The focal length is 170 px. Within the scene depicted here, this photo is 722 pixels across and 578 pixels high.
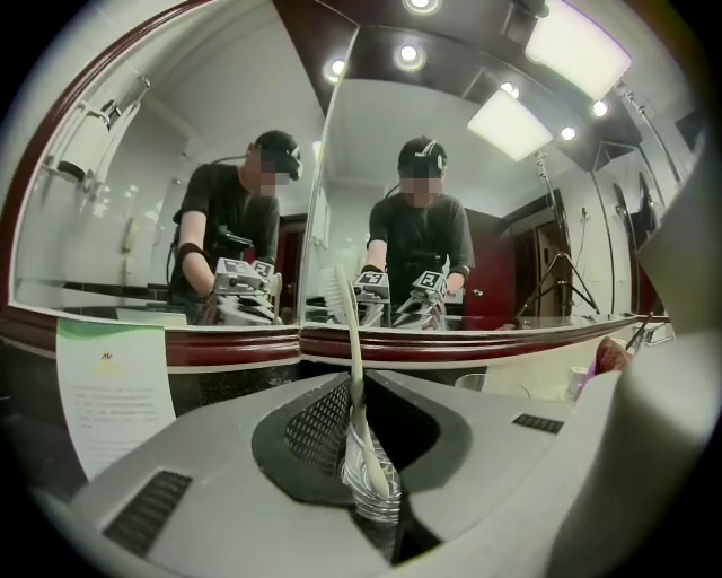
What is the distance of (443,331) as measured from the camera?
181 millimetres

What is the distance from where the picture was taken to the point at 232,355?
0.426ft

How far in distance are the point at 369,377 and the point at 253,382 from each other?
0.13 m

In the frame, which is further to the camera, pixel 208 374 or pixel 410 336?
pixel 410 336

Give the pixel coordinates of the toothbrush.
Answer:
(352, 350)

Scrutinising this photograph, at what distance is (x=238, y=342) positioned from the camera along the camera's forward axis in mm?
135

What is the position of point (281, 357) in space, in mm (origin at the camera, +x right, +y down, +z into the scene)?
(-77, 72, 160)

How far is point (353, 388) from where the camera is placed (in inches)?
3.93

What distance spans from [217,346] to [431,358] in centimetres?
21.5

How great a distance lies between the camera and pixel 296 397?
70 millimetres

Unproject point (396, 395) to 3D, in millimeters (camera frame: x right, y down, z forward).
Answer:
(19, 51, 71)

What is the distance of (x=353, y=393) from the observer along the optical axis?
0.10 metres

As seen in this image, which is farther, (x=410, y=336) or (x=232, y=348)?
(x=410, y=336)

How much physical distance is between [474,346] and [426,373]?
6.7 centimetres

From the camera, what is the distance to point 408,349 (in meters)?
0.17

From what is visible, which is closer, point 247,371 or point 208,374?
point 208,374

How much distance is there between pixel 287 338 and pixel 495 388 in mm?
278

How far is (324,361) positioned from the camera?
0.569 feet
